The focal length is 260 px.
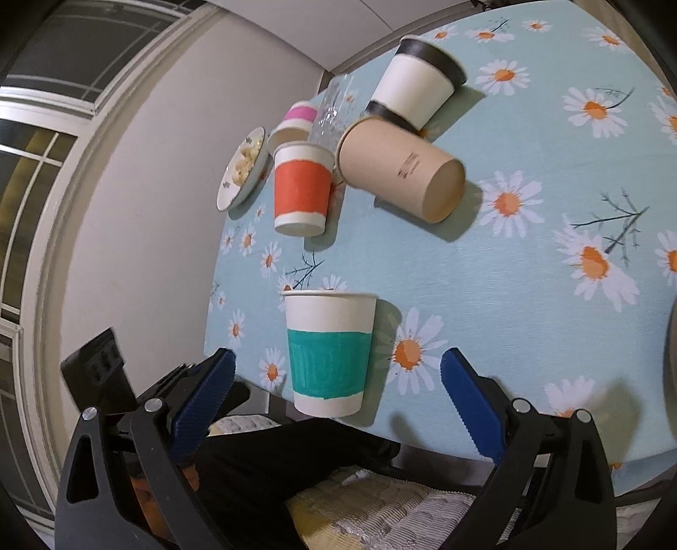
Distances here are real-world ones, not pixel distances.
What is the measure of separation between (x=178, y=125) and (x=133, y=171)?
249 millimetres

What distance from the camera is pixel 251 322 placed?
366 millimetres

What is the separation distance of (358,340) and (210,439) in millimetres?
363

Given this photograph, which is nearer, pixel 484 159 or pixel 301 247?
pixel 484 159

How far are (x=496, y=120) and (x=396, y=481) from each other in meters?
0.59

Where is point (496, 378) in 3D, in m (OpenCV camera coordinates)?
(0.102, 0.061, 0.134)

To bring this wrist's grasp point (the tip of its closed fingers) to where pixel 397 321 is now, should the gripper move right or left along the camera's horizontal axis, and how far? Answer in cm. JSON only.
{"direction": "right", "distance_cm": 4.8}

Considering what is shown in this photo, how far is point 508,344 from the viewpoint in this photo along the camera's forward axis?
0.13 meters

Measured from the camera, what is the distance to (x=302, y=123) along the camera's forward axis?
0.29m

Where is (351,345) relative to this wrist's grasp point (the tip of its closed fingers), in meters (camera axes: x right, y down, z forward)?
(0.010, 0.008, 0.046)

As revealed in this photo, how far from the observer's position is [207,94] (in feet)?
2.48

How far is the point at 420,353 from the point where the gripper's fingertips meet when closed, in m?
0.08

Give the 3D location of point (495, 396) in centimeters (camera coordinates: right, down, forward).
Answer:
(5.5, 3.9, 7.1)

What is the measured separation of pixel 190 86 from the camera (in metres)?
0.70

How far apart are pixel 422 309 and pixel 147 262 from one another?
30.77 inches

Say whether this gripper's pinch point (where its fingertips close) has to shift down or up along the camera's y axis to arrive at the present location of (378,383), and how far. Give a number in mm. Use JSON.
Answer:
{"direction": "down", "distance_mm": 45}

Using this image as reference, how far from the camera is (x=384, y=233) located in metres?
0.23

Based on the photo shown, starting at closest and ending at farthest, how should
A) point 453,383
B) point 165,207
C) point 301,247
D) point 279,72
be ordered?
point 453,383 < point 301,247 < point 165,207 < point 279,72

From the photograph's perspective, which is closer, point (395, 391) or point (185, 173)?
point (395, 391)

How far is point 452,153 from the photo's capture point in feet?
0.62

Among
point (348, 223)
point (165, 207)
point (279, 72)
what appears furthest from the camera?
point (279, 72)

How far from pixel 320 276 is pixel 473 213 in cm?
16.5

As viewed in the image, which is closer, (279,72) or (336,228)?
(336,228)

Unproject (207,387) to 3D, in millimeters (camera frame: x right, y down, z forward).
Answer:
(-48, 40, 83)

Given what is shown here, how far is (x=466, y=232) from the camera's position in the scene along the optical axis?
17.1 centimetres

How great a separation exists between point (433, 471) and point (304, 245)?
1.979 feet

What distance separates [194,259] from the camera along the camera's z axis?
74.9 centimetres
